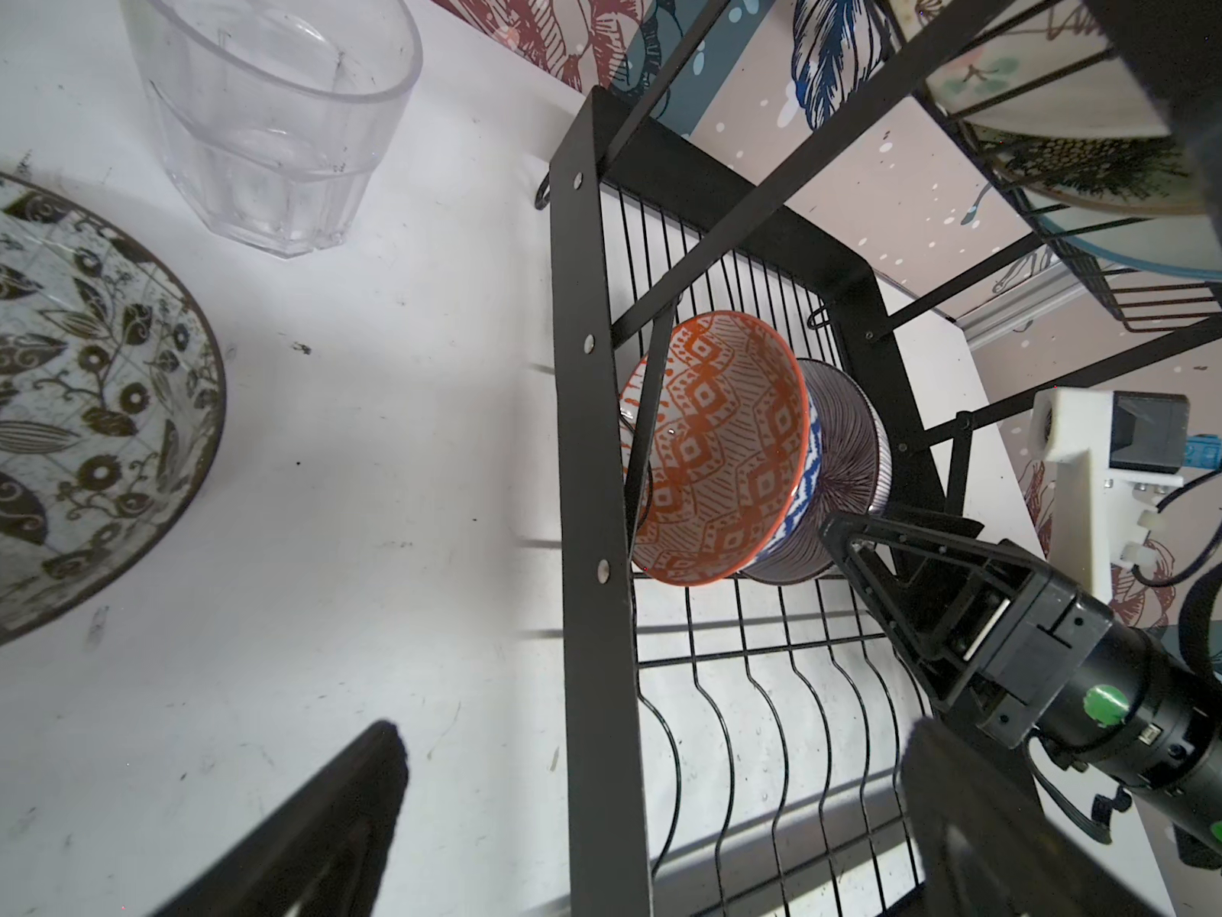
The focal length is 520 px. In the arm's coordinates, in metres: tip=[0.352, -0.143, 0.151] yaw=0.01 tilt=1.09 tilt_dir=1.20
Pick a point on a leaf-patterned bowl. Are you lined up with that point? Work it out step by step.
Leaf-patterned bowl: pixel (70, 354)
Spot straight below the gripper: (427, 749)
Gap right in the picture ≈ -0.131 m
Gap up in the picture ≈ 0.099 m
Picture right, in the arm's axes = (cos(yaw), sin(yaw)) = (cos(0.01), sin(0.01)) = (1.000, 0.010)
Picture up, in the arm's axes = (-sin(yaw), cos(yaw)) = (-0.010, 1.000)
Move = gap right * picture right + gap up * picture up = -0.131 * (1.000, 0.010) + 0.099 * (-0.010, 1.000) = (-0.132, 0.098) m
Goal = tip + move = (0.352, -0.143) + (-0.132, 0.098) = (0.220, -0.045) m
Length of the move = sqrt((-0.132)^2 + 0.098^2) = 0.164 m
Lined up (within 0.02 m)? 0.164 >= 0.02, so no
